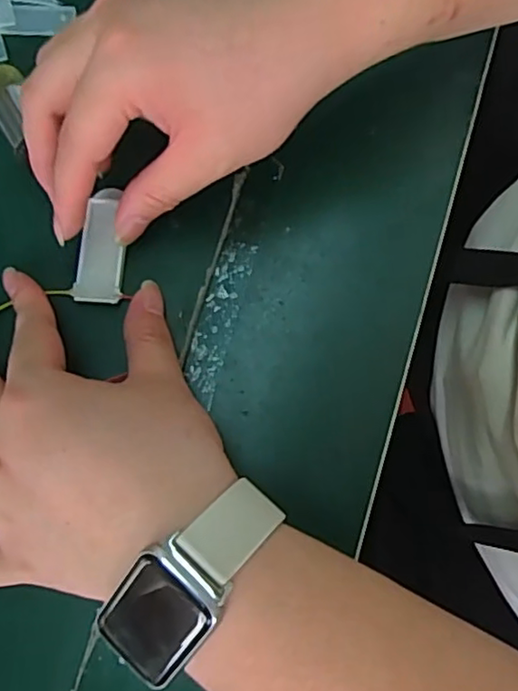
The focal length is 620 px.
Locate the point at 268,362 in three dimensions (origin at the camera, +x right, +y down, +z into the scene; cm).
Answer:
(0.4, 0.8, 28.4)

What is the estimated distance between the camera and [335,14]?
22.7cm

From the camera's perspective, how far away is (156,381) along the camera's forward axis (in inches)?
9.59

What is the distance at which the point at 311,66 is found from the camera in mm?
237

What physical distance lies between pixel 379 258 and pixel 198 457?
0.141m

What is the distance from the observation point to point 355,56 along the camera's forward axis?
240mm

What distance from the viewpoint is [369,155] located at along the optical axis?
30.4 centimetres

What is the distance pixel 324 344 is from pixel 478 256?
0.124 m

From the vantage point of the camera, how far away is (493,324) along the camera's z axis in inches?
12.97

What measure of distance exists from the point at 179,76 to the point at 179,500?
14.9 centimetres

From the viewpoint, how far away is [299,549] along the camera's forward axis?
20.3 cm

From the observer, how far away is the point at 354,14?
0.229 metres

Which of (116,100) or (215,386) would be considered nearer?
(116,100)

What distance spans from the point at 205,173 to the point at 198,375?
0.087m

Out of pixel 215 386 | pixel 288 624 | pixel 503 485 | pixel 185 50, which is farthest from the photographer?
pixel 503 485

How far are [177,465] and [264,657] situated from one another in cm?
6.5

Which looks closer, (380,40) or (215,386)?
(380,40)

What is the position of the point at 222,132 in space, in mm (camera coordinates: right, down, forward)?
(-14, -83, 245)

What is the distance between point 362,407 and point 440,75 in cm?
16.8

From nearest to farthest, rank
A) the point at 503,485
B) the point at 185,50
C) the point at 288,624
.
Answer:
the point at 288,624, the point at 185,50, the point at 503,485

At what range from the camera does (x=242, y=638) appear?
186mm

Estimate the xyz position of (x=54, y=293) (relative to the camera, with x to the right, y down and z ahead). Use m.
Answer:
(-0.095, -0.024, 0.291)

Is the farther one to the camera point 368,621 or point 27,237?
point 27,237
